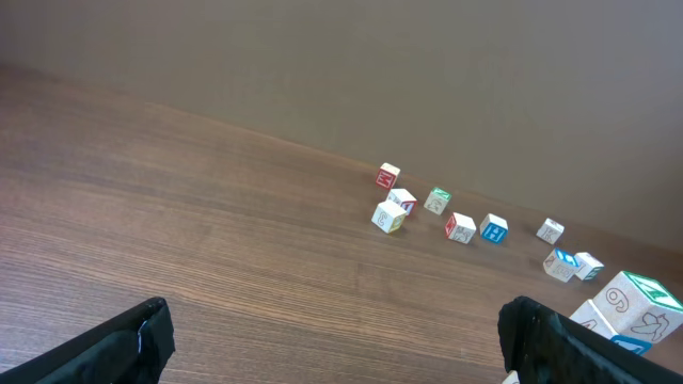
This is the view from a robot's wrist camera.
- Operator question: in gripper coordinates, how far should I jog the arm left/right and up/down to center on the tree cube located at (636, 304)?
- Right 19.1cm, down 9.1cm
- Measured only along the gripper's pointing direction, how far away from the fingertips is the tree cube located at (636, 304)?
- 9.8cm
